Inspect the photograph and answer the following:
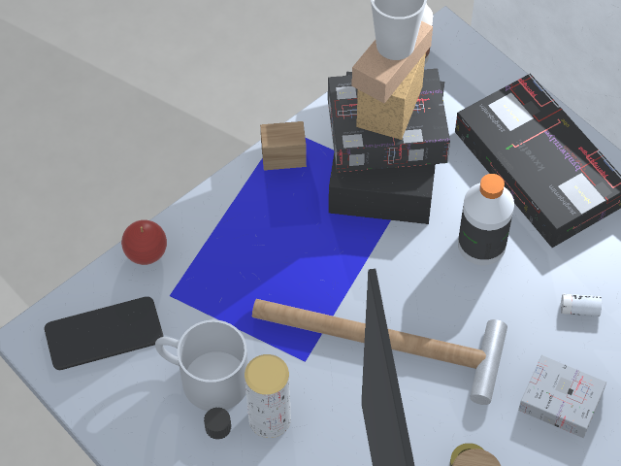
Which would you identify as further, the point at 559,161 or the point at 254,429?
the point at 559,161

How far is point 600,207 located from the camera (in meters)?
2.046

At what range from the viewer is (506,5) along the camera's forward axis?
2301mm

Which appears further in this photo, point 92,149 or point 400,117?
point 92,149

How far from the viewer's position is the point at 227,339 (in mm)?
1941

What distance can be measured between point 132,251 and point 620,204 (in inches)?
26.01

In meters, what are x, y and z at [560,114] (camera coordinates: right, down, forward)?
(0.345, -0.164, 2.116)

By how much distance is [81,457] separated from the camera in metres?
2.787

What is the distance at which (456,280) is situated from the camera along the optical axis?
6.680 feet

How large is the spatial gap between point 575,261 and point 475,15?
0.513 metres

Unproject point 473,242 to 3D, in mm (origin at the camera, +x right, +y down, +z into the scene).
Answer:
(214, 12, 2005)

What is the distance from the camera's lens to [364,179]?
204.0cm

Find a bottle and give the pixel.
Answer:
[485,221]

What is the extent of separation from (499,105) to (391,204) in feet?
0.720

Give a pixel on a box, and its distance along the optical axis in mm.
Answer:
(562, 396), 1914 mm

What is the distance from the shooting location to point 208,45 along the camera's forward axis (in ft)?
10.761

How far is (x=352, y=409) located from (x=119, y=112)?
4.629 ft

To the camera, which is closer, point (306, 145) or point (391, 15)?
point (391, 15)

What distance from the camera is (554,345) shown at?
1.985 metres
